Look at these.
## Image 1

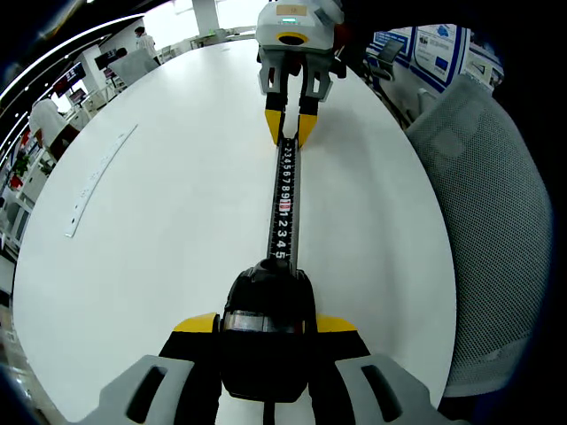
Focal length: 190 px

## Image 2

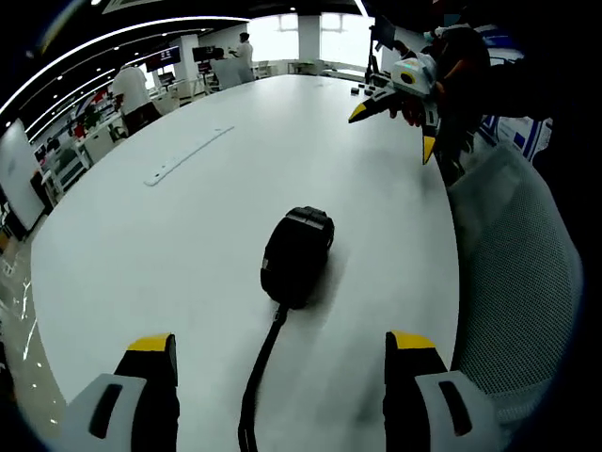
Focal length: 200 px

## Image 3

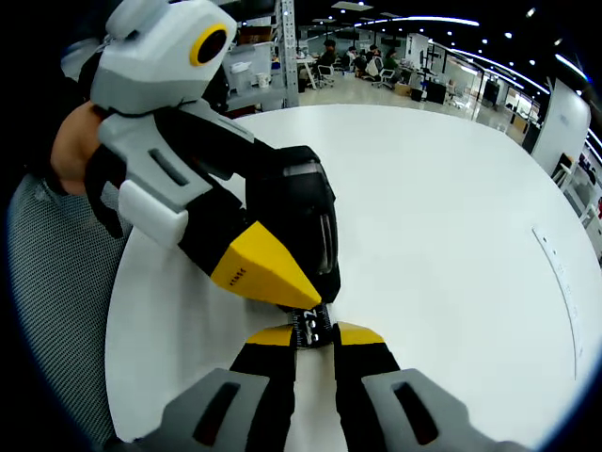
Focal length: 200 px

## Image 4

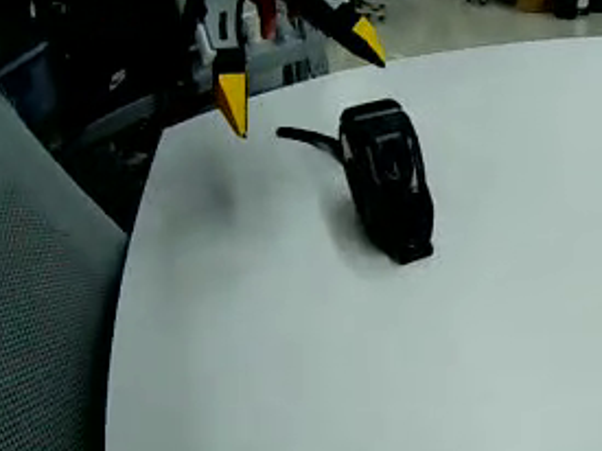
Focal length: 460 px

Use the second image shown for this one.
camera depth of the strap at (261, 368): 16 cm
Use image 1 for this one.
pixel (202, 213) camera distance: 19 cm
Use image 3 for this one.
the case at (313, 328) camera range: 11 cm
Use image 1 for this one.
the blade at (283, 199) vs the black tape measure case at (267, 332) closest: the black tape measure case
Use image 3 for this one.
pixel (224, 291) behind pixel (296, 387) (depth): 4 cm
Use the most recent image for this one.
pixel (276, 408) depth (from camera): 23 cm
